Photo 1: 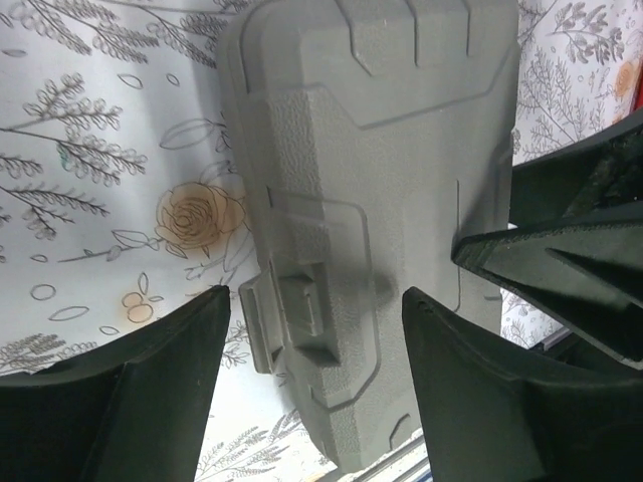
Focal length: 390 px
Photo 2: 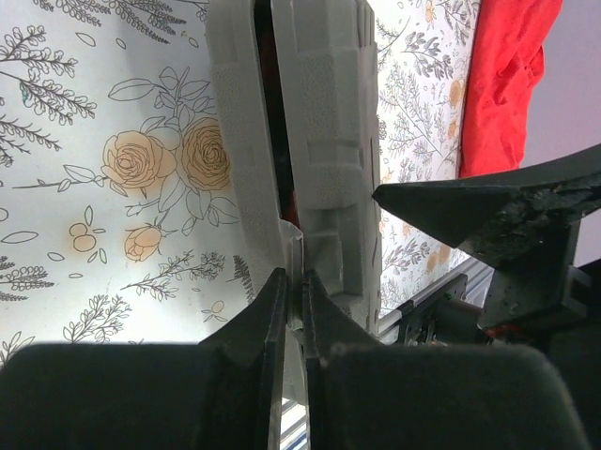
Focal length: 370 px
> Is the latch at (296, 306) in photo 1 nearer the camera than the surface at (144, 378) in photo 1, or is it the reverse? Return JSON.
{"estimate": "surface at (144, 378) in photo 1"}
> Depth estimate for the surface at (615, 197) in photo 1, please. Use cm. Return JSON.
{"estimate_cm": 18.8}
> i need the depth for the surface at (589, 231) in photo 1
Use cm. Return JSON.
{"estimate_cm": 14.0}
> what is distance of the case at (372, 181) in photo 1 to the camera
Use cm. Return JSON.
{"estimate_cm": 12.6}
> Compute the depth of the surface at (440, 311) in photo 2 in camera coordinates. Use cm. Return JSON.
{"estimate_cm": 48.1}
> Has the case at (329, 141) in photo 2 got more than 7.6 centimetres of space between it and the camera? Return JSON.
{"estimate": true}
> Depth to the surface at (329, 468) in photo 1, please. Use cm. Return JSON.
{"estimate_cm": 24.4}
